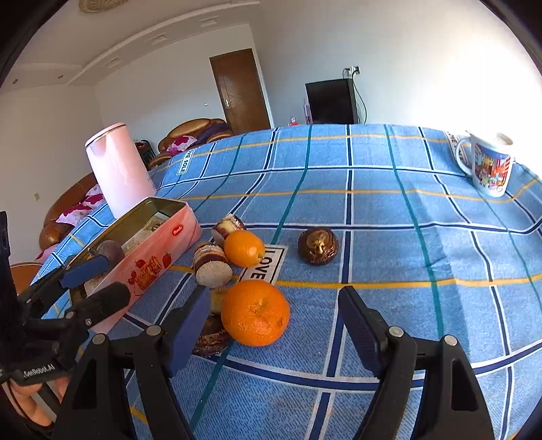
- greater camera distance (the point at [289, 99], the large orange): the point at [289, 99]
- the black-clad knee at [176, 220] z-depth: not in the image
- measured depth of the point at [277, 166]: 374 millimetres
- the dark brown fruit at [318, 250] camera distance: 176 millimetres
